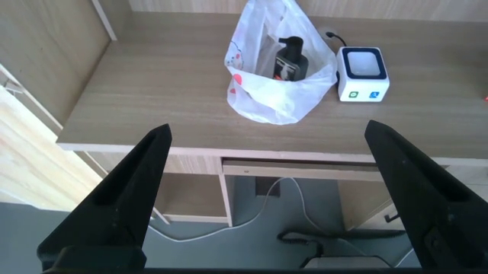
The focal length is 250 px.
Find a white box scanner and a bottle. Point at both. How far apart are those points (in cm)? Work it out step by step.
White box scanner: pixel (363, 74), depth ≈ 52.1 cm
Bottle: pixel (290, 62), depth ≈ 47.7 cm
Gap across the image ≈ 15.9 cm
Depth gap = 52.1 − 47.7 = 4.4 cm
Straight-line distance = √(gap across the image² + depth gap²) = √(15.9² + 4.4²) = 16.5 cm
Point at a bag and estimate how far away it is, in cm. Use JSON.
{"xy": [271, 101], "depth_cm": 46.5}
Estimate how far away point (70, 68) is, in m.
0.545
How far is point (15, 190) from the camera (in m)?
0.920
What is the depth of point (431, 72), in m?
0.615
